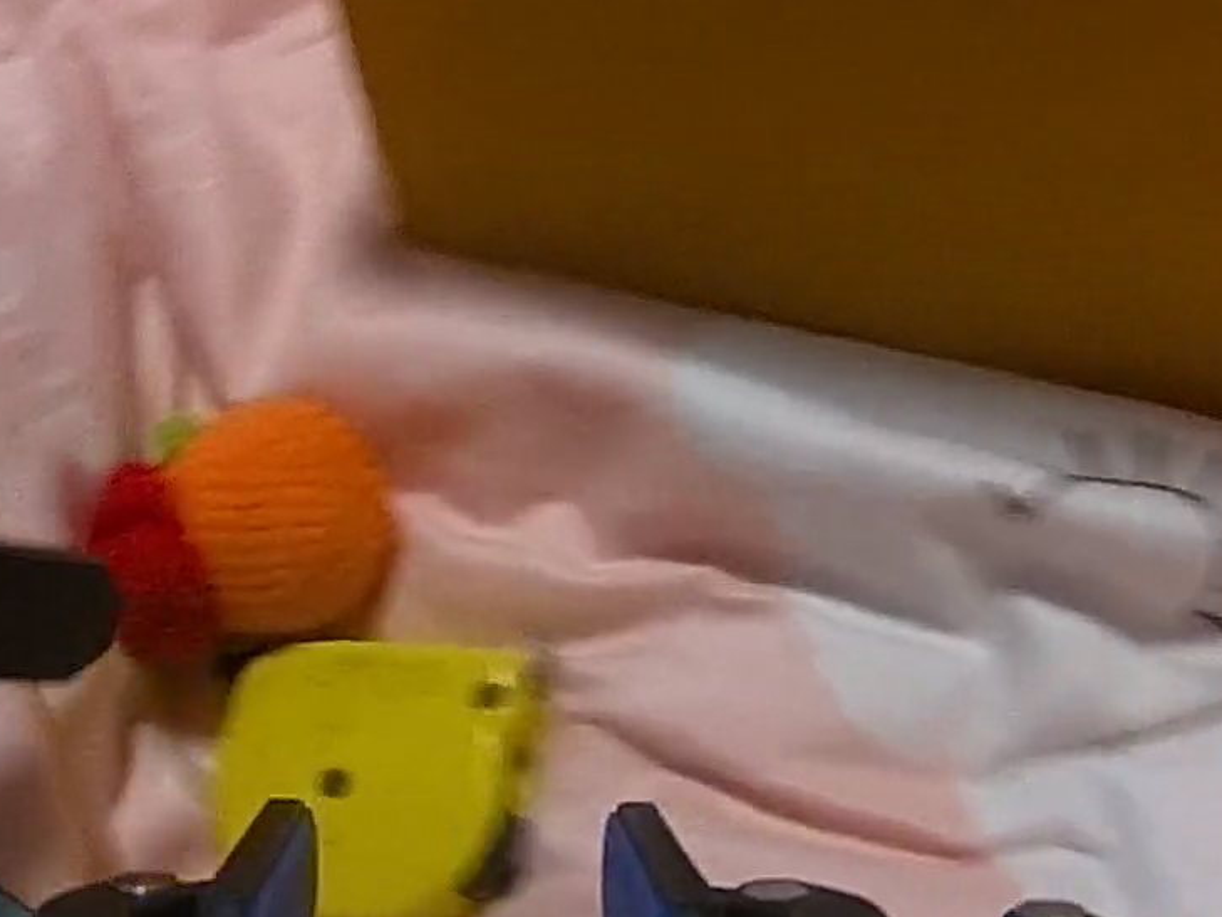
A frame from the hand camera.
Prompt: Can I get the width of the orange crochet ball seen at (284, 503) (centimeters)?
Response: Maybe 3.6 centimeters.

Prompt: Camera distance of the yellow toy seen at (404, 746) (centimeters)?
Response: Around 20.6 centimeters.

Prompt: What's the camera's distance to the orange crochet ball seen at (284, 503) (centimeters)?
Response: Close to 21.7 centimeters.

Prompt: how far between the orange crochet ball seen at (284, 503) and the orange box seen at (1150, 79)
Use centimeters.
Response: It's about 15.6 centimeters.

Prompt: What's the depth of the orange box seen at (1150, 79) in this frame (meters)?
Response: Depth: 0.151 meters.

